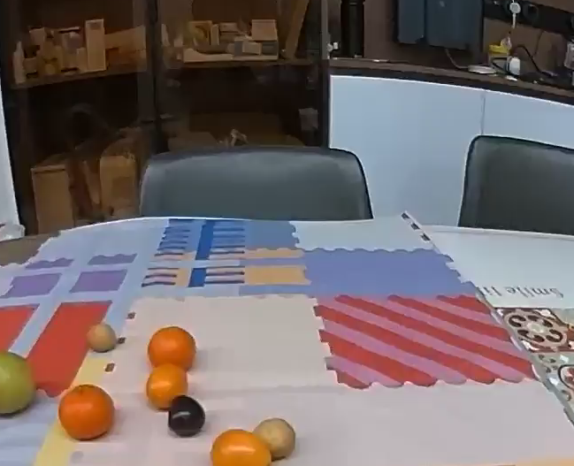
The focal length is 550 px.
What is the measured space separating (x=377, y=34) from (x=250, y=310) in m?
1.323

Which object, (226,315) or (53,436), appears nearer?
(53,436)

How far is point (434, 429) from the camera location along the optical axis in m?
0.362

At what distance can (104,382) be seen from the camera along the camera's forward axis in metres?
0.413

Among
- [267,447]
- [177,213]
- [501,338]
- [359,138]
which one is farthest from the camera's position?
[359,138]

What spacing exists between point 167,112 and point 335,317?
1017 millimetres

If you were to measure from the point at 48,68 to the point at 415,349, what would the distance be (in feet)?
4.302

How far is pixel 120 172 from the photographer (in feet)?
4.845

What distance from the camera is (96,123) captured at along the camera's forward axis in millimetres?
1456

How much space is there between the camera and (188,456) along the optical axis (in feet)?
1.079

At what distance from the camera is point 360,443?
34.8 centimetres

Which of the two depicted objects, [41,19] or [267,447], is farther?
[41,19]

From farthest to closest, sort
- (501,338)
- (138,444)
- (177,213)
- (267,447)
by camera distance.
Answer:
(177,213) → (501,338) → (138,444) → (267,447)

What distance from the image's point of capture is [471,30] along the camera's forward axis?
61.11 inches

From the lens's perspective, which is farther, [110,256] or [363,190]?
[363,190]

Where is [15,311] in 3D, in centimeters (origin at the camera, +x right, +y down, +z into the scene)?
(-29.6, 7.4, 54.1)

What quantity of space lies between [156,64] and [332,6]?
21.04 inches

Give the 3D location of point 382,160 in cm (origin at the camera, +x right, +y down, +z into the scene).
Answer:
(23.0, -18.2, 131.5)

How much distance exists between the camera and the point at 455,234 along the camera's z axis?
79.7 cm

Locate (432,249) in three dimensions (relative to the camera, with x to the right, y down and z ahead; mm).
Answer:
(197, 17, 726)

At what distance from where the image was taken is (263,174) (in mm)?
873

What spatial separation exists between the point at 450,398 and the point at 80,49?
1.338 meters

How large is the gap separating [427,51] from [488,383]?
4.673 ft
